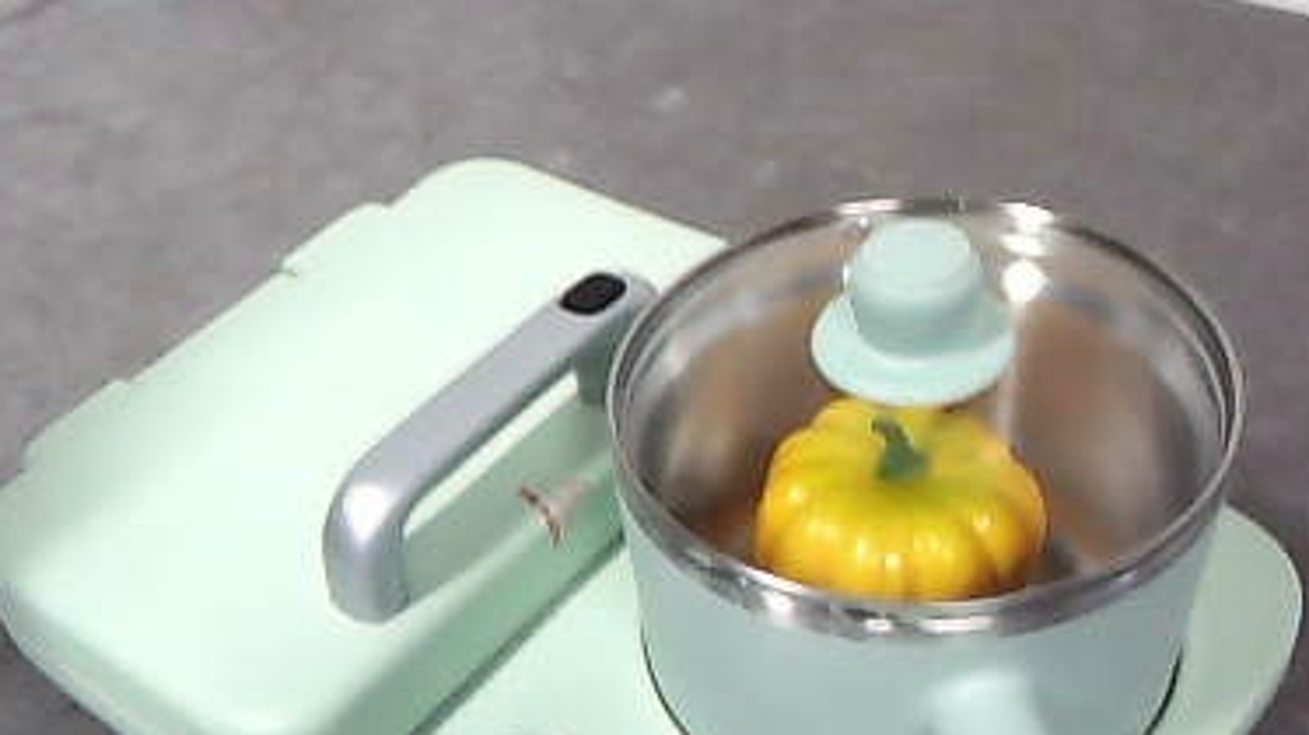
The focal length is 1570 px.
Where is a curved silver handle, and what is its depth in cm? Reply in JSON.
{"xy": [572, 334], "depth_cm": 47.0}
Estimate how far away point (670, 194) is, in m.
0.73
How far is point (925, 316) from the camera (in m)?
0.37
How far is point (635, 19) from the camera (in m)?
0.84
